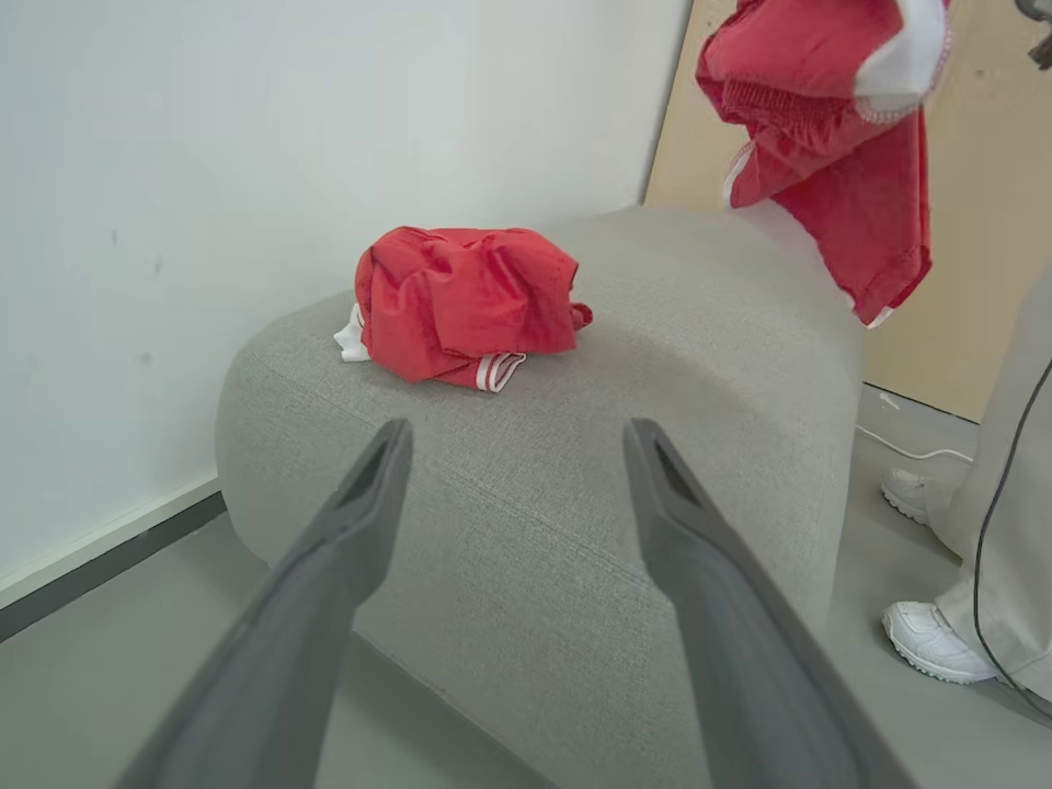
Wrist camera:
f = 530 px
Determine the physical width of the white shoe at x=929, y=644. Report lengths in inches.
2.7
